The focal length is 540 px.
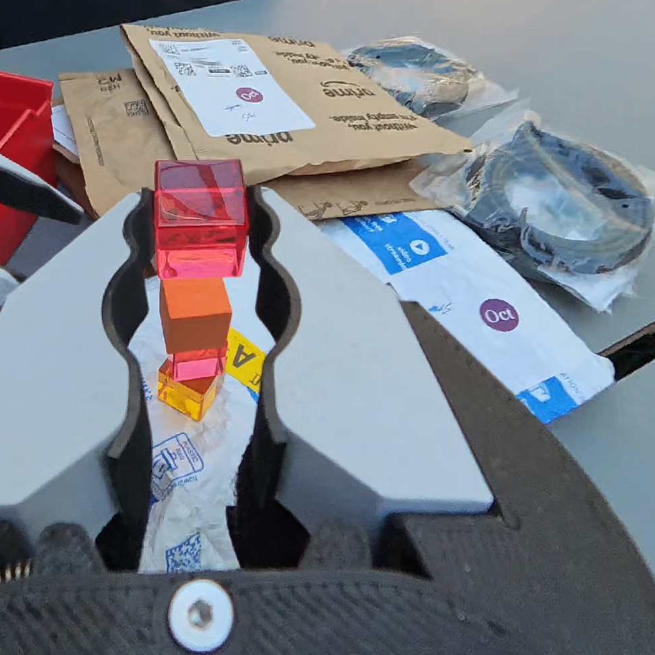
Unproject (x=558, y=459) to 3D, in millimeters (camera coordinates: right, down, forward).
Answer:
(27, 15, 80)

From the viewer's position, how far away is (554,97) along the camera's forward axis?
0.618 m

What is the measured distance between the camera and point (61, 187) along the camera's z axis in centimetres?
42.0

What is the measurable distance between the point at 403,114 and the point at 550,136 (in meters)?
0.122

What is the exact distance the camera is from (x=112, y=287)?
92 mm

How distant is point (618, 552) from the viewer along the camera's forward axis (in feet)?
0.236

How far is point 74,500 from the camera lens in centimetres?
6.6

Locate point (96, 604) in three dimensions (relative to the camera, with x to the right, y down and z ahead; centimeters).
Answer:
(-2.3, 2.6, 5.2)

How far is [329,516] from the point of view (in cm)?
7.5

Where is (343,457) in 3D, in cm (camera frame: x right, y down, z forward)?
(0.1, 1.5, 7.4)

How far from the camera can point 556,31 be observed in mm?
708

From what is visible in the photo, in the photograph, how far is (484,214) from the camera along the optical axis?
0.449 metres

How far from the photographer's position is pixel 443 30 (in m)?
0.670
